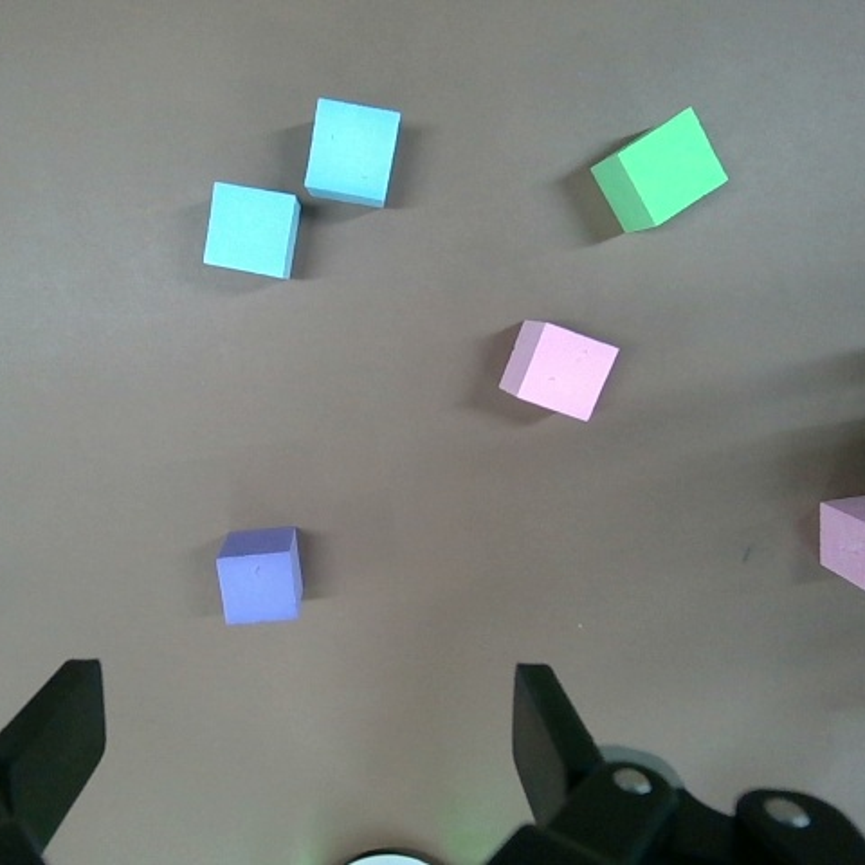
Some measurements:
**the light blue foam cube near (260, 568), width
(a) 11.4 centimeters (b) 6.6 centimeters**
(b)

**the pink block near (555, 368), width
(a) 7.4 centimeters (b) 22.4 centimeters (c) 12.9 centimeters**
(a)

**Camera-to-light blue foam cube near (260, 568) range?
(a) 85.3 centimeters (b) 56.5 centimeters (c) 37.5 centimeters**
(b)

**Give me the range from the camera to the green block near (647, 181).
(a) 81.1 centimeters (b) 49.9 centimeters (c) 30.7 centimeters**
(b)

